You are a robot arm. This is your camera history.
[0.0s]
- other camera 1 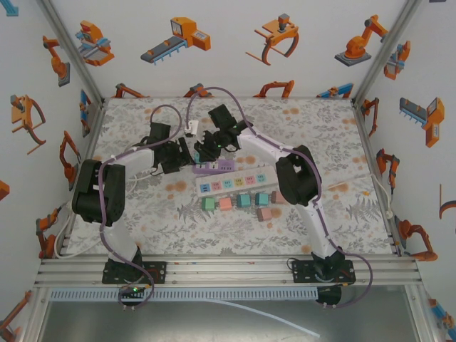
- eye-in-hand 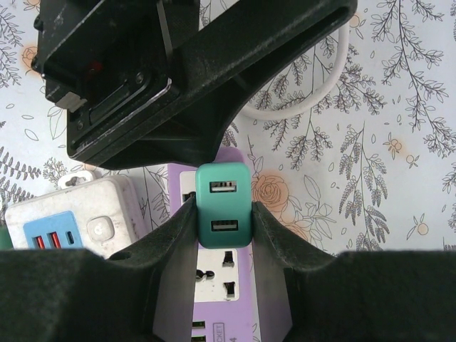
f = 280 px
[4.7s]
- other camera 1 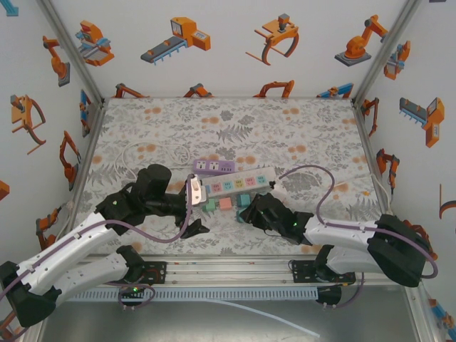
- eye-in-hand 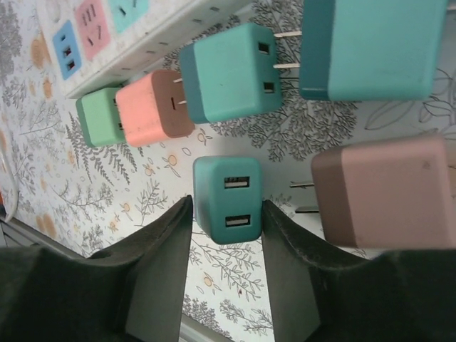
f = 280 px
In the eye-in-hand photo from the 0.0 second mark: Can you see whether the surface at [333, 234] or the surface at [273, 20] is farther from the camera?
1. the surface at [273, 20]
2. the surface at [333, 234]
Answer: 2
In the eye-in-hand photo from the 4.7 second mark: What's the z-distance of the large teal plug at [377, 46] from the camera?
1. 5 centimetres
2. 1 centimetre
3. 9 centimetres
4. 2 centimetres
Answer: 3
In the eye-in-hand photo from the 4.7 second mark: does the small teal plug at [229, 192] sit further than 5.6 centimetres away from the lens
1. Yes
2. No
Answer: 1
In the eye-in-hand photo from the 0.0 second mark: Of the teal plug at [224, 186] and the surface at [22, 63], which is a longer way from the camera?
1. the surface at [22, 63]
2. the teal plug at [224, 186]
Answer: 1
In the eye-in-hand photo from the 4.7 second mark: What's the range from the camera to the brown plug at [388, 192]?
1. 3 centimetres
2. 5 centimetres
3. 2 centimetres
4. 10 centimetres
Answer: 4
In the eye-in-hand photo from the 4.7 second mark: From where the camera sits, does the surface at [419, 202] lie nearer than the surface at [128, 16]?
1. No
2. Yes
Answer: 2
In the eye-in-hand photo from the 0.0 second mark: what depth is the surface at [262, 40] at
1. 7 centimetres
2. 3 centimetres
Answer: 1
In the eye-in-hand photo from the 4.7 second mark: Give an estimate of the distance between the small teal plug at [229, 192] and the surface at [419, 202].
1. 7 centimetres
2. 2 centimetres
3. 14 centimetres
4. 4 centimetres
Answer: 1
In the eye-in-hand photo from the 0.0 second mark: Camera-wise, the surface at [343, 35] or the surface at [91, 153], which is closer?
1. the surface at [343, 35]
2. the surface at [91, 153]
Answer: 2
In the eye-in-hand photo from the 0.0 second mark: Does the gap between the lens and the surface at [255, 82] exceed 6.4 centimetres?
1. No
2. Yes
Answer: 2
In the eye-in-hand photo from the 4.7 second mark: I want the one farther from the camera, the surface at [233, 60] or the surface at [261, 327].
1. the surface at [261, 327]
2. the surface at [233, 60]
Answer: 1
